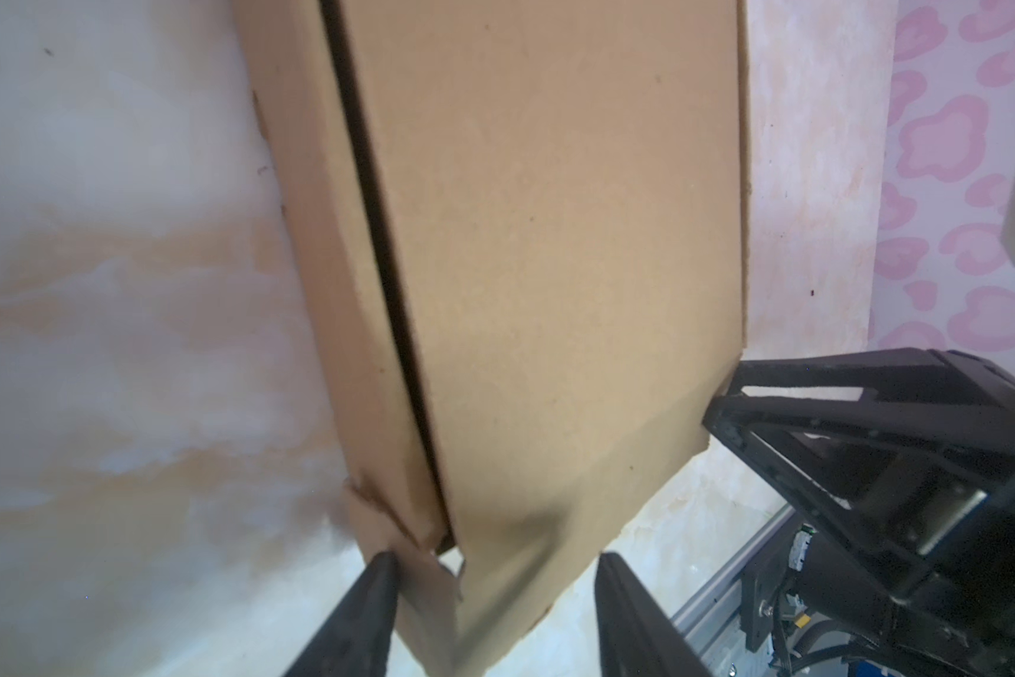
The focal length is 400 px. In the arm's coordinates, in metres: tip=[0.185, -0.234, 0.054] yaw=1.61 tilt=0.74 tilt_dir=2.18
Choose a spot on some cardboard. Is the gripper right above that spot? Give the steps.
Cardboard: at (539, 144)
Spot straight below the gripper: (492, 578)
Gap right in the picture ≈ 0.009 m
Gap up in the picture ≈ 0.094 m
Picture right, in the arm's axes = (cos(yaw), sin(yaw)) = (cos(1.61), sin(1.61)) = (-0.039, 0.999)
Picture up, in the arm's axes = (-sin(yaw), cos(yaw)) = (-0.999, -0.039)
Move = gap right × picture right + gap up × picture up = 0.009 × (-0.039, 0.999) + 0.094 × (-0.999, -0.039) = (-0.094, 0.005) m
Target = tip + move = (0.185, -0.234) + (-0.094, 0.005) = (0.091, -0.229) m
Length of the move = √((-0.094)² + 0.005²) = 0.094 m
Lined up (within 0.02 m)? 0.094 ≥ 0.02, so no
